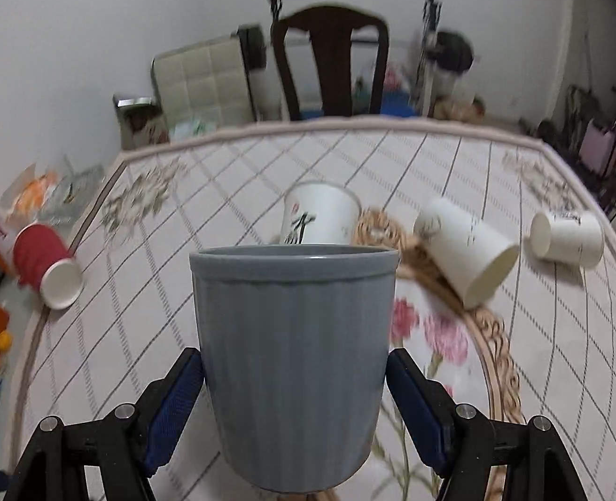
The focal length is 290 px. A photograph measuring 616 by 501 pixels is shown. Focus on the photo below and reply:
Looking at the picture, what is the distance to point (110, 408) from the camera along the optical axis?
183mm

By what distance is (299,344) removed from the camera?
3.11 inches

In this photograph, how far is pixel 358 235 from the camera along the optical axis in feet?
0.955

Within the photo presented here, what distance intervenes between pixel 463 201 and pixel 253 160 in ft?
0.947

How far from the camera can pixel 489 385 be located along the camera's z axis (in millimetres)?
184

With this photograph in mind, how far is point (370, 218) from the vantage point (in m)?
0.307

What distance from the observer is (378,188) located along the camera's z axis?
0.340 metres

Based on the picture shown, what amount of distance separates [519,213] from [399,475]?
1.118ft

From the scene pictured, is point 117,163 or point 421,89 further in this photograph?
point 421,89

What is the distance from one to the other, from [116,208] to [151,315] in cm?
22.0

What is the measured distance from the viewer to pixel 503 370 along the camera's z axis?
190mm

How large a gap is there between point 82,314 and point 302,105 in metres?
2.162

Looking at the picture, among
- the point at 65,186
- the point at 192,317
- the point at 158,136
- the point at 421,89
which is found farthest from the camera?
the point at 421,89

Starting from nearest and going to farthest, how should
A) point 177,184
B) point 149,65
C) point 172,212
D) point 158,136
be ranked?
point 172,212, point 177,184, point 158,136, point 149,65

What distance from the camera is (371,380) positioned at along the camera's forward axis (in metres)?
0.093

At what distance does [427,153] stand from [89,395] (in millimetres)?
517

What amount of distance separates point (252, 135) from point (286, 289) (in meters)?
0.432

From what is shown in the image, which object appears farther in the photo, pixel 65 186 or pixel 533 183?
pixel 65 186

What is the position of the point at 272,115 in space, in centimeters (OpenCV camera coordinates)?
(-26.5, -105.4, 207.3)

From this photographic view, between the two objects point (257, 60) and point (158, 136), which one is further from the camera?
point (257, 60)

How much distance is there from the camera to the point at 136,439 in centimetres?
5.5

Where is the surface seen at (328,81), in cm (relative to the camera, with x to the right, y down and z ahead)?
(8.1, -61.8, 92.7)

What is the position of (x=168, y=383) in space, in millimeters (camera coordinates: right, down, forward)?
(-45, 43, 79)
